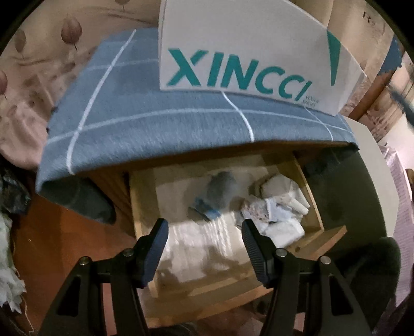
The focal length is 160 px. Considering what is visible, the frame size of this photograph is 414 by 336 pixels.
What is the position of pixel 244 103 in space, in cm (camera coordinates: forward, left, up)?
(13.2, -3.8, 6.9)

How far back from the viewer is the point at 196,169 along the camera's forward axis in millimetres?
352

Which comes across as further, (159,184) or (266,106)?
(159,184)

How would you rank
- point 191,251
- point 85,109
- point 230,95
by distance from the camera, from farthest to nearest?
1. point 191,251
2. point 230,95
3. point 85,109

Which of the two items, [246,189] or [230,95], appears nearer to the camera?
[230,95]

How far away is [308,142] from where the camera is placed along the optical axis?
0.132 metres

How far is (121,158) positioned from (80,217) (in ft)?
1.948

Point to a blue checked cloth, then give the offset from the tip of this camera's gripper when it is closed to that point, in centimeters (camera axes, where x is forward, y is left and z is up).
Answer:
(145, 116), offset (-2.8, 4.2, 8.0)

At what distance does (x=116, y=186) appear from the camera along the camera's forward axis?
20.3 cm

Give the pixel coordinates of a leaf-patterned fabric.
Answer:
(30,77)

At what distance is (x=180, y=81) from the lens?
0.120 meters

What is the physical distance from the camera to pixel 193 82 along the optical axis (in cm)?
12.4

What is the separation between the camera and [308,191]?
30.6 cm

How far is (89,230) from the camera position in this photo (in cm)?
45.2

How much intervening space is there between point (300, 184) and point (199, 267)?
29.0 centimetres

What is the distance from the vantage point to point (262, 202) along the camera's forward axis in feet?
0.982

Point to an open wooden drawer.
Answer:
(307, 180)

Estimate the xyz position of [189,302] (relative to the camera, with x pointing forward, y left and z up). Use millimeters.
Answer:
(159, 18, -160)

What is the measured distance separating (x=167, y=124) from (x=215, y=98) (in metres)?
0.058

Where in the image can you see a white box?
[233,38]
